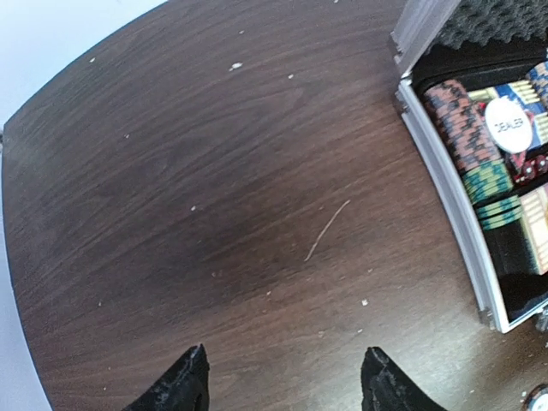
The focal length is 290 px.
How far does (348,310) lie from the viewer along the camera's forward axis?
0.200 m

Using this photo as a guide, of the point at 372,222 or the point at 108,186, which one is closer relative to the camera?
the point at 372,222

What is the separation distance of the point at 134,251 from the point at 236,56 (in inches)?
8.07

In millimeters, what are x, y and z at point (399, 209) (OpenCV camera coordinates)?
(90, -4, 209)

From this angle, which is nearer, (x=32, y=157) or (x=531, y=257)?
(x=531, y=257)

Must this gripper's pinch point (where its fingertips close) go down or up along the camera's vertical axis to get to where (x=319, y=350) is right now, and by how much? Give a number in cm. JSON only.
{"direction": "down", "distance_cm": 4.8}

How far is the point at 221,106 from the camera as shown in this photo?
0.242m

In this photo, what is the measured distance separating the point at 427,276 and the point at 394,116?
0.134 m

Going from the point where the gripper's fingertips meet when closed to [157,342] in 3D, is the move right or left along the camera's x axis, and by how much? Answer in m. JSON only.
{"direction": "left", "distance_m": 0.106}

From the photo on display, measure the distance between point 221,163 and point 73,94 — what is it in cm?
24.1

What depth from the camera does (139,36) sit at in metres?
0.278

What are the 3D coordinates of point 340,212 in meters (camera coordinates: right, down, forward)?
(0.044, -0.001, 0.214)

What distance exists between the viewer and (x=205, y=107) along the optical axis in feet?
0.800

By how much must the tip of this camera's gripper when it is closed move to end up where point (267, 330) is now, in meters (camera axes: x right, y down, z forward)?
(-0.012, 0.034, 0.111)

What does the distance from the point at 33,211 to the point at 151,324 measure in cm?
20.7

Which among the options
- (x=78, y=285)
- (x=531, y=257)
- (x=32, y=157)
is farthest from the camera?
(x=32, y=157)

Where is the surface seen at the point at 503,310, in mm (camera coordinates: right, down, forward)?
(156, 68, 154)

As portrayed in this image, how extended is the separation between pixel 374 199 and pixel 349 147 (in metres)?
0.046

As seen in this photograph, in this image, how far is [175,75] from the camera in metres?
0.256

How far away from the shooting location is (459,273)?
0.637ft

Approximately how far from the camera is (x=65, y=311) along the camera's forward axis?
0.741 feet

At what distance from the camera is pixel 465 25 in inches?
5.93

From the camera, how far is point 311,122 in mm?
230

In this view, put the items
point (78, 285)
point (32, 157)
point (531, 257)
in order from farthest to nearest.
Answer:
1. point (32, 157)
2. point (78, 285)
3. point (531, 257)

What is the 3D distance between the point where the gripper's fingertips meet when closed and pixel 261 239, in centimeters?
13.0

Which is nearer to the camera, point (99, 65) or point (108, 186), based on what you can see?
point (108, 186)

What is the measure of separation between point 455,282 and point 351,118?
15.7 cm
